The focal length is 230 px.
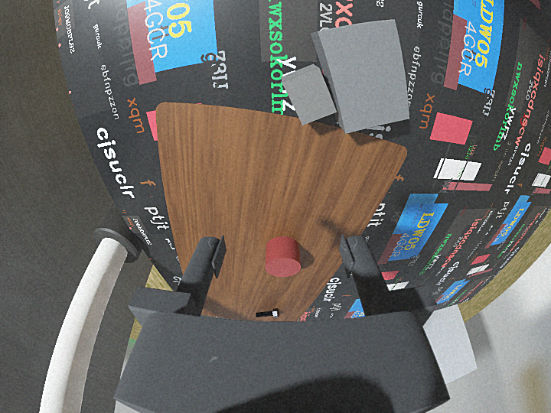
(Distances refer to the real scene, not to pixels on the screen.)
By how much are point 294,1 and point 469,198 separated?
0.34 meters

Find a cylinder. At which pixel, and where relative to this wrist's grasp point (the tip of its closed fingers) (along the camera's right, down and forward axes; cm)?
(282,257), offset (0.5, 4.4, 16.2)

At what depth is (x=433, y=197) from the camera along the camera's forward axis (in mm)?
256

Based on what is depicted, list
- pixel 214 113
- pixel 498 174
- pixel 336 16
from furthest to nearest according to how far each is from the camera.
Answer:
1. pixel 498 174
2. pixel 214 113
3. pixel 336 16

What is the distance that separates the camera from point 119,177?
0.24 m

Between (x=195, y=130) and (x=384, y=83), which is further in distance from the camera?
(x=195, y=130)

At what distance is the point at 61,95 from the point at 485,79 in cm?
76.6

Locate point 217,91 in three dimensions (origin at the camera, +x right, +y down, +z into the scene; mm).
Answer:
(-51, -101, 177)

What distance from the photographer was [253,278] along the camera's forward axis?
0.38 metres

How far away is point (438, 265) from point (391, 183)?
0.929 feet

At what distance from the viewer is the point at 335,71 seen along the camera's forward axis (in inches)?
5.27

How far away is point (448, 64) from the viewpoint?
0.14 metres

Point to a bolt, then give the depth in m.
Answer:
(268,313), 0.465 m

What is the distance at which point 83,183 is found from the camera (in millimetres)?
435

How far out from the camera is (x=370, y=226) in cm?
29.0

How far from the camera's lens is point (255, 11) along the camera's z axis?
130 mm

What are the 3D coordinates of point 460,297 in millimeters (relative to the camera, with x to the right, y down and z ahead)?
(622, 305, 537)

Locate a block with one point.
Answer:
(308, 94)

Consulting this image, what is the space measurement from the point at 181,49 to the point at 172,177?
140mm
